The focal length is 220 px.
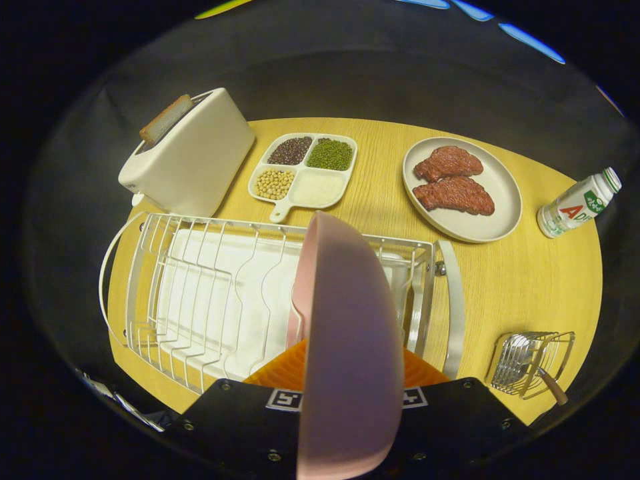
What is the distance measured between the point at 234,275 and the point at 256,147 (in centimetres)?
29.2

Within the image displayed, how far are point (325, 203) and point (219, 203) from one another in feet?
0.601

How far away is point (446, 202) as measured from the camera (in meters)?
0.257

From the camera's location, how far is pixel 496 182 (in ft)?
0.879

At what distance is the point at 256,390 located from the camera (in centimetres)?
6.4

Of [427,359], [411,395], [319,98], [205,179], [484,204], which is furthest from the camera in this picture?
[319,98]

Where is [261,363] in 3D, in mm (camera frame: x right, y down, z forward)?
(-84, 185, 239)

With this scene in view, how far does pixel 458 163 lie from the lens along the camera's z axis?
0.275m

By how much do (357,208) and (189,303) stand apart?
307 millimetres

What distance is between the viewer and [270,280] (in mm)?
280

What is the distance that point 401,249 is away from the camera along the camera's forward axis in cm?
26.3

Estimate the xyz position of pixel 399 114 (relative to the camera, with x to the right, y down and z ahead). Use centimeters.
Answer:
(15.1, -30.2, 35.9)

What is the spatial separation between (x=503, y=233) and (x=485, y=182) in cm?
11.4

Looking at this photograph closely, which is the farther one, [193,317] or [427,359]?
[193,317]

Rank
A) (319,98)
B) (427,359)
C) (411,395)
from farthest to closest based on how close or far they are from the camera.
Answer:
(319,98) > (427,359) > (411,395)

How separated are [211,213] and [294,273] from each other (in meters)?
0.186

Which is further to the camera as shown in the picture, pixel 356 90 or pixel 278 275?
pixel 356 90

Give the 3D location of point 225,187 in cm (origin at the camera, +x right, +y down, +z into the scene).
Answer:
(-16.6, -10.4, 34.5)

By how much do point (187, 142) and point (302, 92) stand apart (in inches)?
10.32

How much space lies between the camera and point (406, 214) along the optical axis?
284 mm

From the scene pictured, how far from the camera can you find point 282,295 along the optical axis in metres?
0.271

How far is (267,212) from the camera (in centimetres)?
32.4

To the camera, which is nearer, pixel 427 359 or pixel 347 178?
pixel 427 359
